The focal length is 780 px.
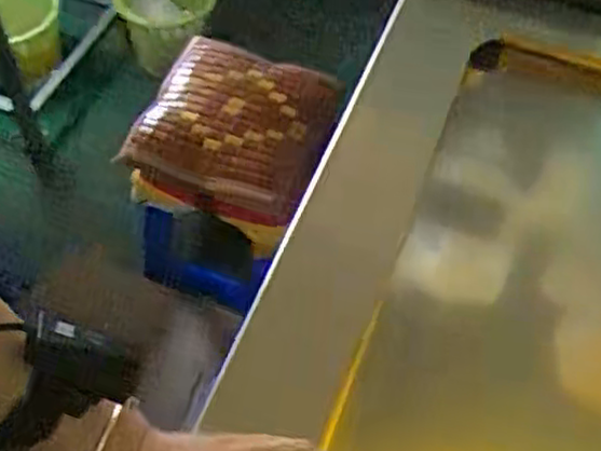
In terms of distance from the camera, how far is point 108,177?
1.94 m

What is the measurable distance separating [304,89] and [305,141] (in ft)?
0.33

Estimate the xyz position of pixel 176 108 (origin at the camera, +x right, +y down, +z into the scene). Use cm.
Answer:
(-21.4, -20.2, 133.6)

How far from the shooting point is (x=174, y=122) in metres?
1.34

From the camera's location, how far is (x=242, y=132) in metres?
1.32

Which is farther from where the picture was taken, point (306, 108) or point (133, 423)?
point (306, 108)

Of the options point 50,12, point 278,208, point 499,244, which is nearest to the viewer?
point 499,244

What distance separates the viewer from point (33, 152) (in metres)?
1.90

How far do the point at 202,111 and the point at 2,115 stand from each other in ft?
2.51

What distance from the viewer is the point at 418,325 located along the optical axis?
1.07 metres

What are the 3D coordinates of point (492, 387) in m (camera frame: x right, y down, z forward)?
(0.248, 0.210, 1.018)

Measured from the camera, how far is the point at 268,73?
4.358 feet

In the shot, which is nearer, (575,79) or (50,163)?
(575,79)

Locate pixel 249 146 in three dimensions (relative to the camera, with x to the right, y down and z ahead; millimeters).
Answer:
(-86, -134, 1315)

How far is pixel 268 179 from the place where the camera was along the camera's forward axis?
1286mm

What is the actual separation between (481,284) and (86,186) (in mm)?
1227

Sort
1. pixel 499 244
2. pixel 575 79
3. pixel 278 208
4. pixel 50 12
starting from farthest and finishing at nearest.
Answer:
pixel 50 12 > pixel 278 208 > pixel 499 244 > pixel 575 79

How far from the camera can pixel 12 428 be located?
46.9 centimetres

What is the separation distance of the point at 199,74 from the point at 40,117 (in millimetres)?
677

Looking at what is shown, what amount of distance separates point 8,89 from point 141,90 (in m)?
0.32

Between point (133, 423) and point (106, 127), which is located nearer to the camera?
point (133, 423)

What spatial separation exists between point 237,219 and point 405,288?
39.2 centimetres

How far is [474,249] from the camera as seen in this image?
40.00 inches
